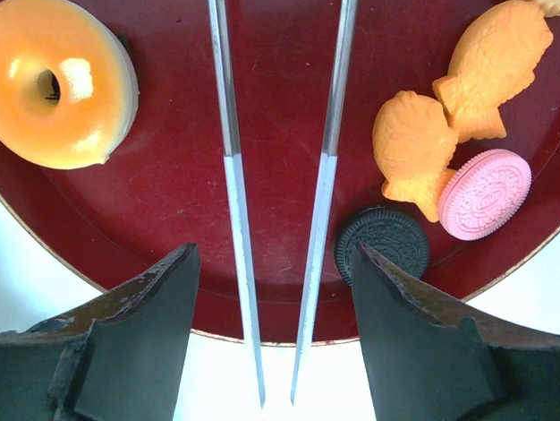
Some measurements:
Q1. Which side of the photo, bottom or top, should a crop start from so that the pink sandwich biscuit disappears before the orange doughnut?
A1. Bottom.

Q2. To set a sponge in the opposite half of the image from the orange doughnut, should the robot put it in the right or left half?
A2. Right.

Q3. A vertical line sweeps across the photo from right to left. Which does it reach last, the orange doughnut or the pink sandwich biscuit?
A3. The orange doughnut.

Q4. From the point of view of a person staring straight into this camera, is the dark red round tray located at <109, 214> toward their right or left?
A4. Right.

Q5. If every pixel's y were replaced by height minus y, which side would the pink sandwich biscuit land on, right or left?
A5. Right.

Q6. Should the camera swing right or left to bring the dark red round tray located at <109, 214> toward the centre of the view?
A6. Left.

